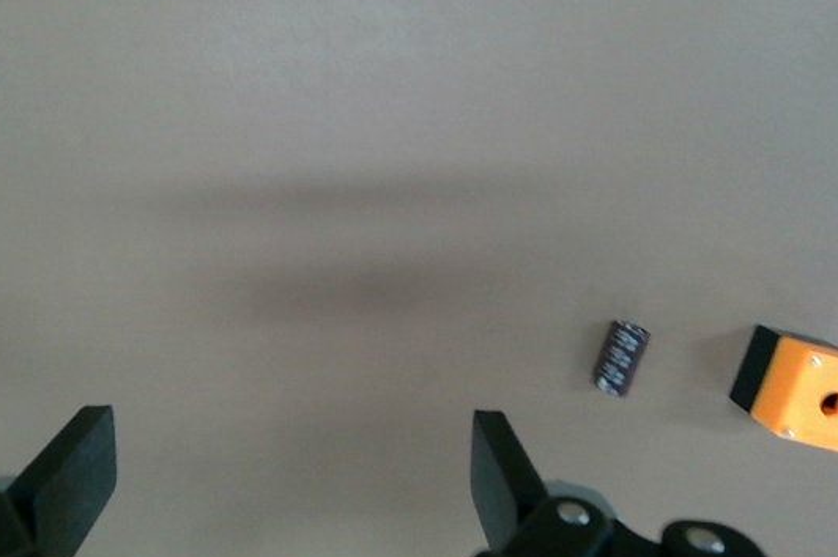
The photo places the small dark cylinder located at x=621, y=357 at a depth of 532 millimeters.
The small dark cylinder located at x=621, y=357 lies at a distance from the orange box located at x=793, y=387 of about 132 millimeters.
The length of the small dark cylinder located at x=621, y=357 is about 66 millimeters.
